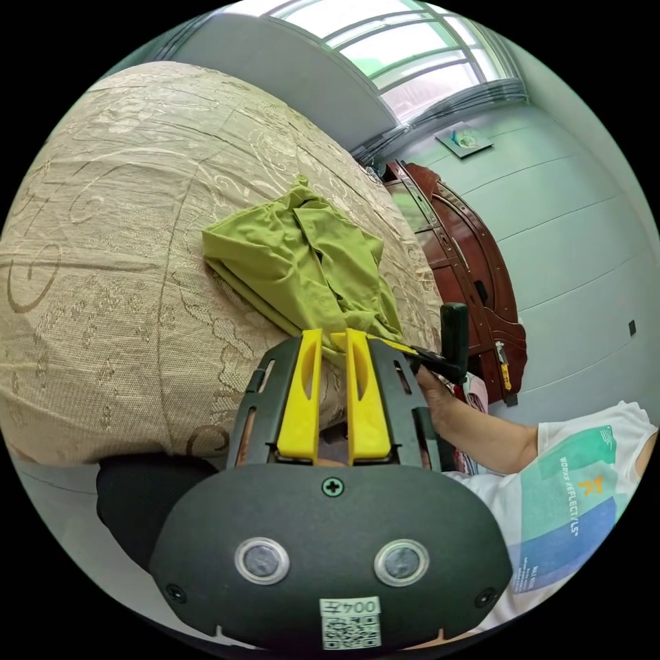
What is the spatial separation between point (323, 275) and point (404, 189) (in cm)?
232.4

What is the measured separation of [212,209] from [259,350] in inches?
10.80

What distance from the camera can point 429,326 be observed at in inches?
46.59

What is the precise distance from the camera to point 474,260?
151.5 centimetres

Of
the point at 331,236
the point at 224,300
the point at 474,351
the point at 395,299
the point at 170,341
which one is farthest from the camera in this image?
the point at 474,351

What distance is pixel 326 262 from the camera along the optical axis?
1.542 feet

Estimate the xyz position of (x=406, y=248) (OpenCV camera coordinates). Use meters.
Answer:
(0.627, -0.749, 1.502)

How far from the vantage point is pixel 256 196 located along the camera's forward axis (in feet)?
1.180

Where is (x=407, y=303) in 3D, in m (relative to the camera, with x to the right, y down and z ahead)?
(0.387, -0.168, 0.970)

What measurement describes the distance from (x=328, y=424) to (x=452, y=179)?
9.679 feet

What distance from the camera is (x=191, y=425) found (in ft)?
0.572

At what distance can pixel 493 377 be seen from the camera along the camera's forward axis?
125.8cm

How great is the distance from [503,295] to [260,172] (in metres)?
2.039

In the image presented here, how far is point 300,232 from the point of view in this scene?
43.2 centimetres

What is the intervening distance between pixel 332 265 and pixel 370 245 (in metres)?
0.257

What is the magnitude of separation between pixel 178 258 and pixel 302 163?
726 mm

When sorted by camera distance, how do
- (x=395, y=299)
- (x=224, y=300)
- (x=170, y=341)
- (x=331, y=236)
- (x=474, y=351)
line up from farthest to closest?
(x=474, y=351) → (x=395, y=299) → (x=331, y=236) → (x=224, y=300) → (x=170, y=341)

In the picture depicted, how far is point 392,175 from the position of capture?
2035 mm

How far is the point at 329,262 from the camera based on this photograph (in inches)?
19.00

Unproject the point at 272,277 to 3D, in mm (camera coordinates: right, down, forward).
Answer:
(-92, -87, 274)

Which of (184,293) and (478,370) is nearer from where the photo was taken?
(184,293)

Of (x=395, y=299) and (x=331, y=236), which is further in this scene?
(x=395, y=299)

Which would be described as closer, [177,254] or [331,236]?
[177,254]
